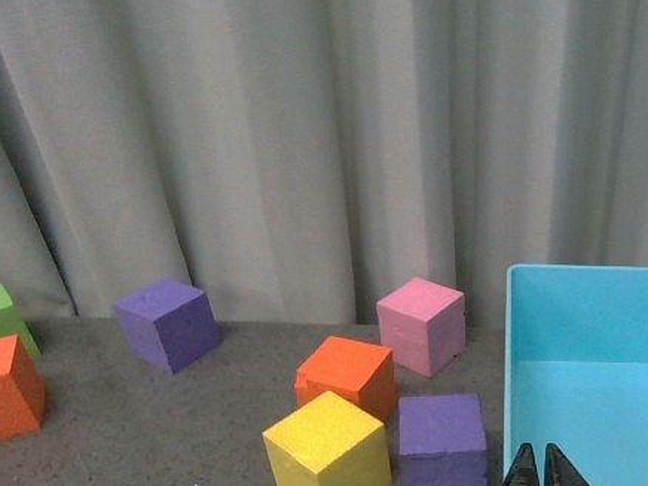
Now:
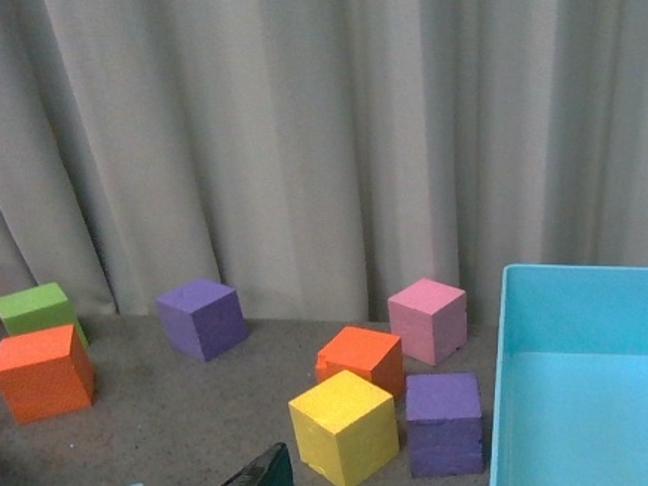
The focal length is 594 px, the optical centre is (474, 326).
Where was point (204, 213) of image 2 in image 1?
[169, 205]
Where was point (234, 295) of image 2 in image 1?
[203, 298]
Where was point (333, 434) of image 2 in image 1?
[314, 473]
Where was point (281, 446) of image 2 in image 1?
on the gripper
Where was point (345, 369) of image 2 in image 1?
[329, 390]
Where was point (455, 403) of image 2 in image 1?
[456, 432]
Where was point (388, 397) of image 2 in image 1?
[378, 425]
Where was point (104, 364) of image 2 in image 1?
[58, 377]
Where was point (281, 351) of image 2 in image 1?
[258, 361]
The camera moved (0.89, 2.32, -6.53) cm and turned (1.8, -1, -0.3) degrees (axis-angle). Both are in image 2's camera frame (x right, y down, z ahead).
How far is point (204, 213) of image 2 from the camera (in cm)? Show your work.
In image 1: (169, 205)
Lens distortion: small
With the camera's turn undone = (169, 205) rotated by (-1.8, 1, 0.3) degrees = (184, 224)
Disparity in x = 184 - 204 = -20 px
Pixels from centre = 184 - 474 = -290 px
Depth = (focal length × move right - pixels from centre × move ahead) / disparity = (594 × 0.89 - (-290) × (-6.53)) / (-20) = (528.66 - 1893.7) / (-20) = -1365.04 / (-20) = 68.3 cm
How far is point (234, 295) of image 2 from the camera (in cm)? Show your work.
In image 1: (203, 298)
Lens distortion: small
With the camera's turn undone = (203, 298) rotated by (-1.8, 1, 0.3) degrees = (216, 315)
Disparity in y = 315 - 295 = 20 px
Pixels from centre = 315 - 326 = -11 px
Depth = (focal length × move down - pixels from centre × move ahead) / disparity = (594 × 2.32 - (-11) × (-6.53)) / 20 = (1378.08 - 71.83) / 20 = 1306.25 / 20 = 65.3 cm
